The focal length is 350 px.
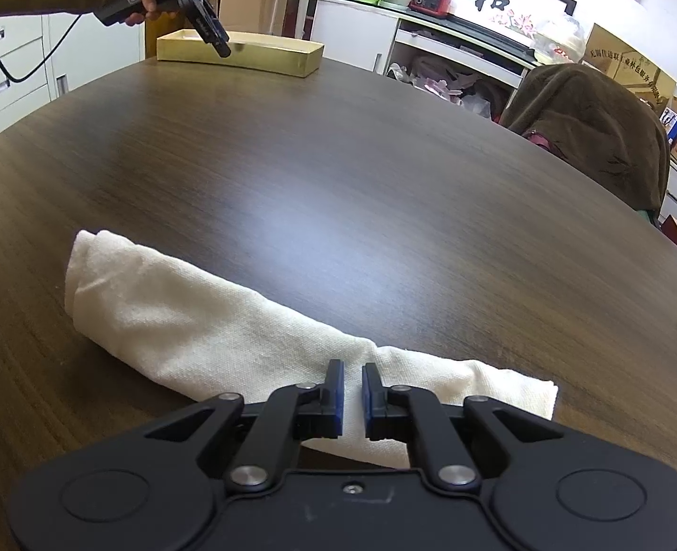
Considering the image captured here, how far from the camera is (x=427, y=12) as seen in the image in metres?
1.535

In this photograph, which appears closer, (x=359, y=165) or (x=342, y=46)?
(x=359, y=165)

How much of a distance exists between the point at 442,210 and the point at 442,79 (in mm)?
1700

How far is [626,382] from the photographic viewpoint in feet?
0.788

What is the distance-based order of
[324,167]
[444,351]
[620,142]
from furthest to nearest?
[620,142] → [324,167] → [444,351]

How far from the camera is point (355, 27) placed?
1.505 metres

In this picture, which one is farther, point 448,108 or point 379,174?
point 448,108

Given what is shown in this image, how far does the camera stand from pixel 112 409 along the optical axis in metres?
0.160

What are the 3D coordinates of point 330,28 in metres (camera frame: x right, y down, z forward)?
(-0.050, -1.307, 1.568)

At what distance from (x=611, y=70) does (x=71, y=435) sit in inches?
96.52

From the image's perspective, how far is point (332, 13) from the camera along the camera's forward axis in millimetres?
1505

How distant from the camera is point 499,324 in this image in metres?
0.255

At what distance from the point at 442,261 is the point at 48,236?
337mm

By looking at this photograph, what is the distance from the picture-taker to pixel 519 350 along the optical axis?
24.2 centimetres

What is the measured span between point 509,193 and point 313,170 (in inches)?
9.54

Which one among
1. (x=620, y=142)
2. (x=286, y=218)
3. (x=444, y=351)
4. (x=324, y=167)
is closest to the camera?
(x=444, y=351)

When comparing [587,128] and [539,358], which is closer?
[539,358]

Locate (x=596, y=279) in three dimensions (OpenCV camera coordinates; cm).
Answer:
(29.0, 0.1, 32.9)

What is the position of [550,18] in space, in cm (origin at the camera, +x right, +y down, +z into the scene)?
(109.9, -138.1, 127.2)

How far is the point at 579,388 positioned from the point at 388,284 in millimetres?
178

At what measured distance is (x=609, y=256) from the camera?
0.372 metres

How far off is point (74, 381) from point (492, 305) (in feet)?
0.987

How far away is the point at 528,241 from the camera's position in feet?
1.113
